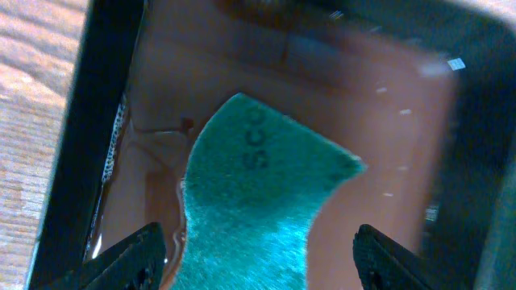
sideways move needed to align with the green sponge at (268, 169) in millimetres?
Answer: right: 4 mm
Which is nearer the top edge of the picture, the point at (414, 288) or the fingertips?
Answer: the fingertips
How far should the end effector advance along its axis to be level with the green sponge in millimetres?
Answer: 24 mm
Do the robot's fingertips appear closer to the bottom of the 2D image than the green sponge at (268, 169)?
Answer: yes
